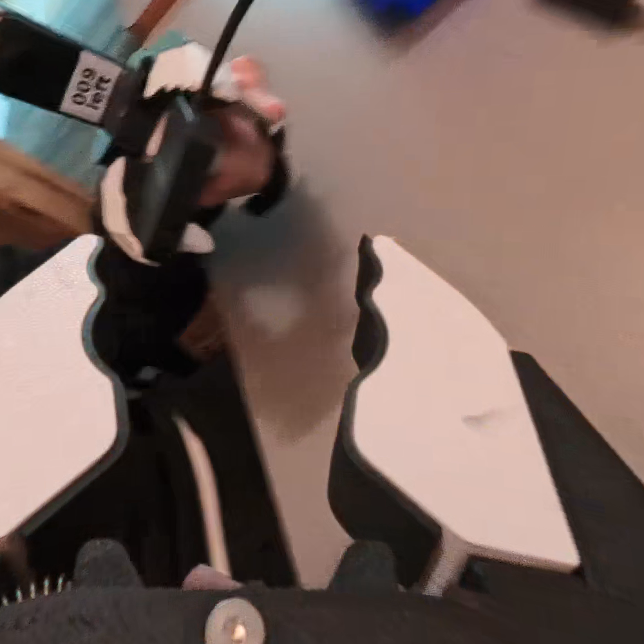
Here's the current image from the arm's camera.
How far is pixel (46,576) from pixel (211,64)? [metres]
0.20 metres

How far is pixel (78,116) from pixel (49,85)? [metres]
0.03 metres

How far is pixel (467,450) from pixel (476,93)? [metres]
0.29 metres

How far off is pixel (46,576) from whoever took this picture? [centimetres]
6 centimetres

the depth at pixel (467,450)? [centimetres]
8 centimetres

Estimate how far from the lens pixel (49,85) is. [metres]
0.27 metres

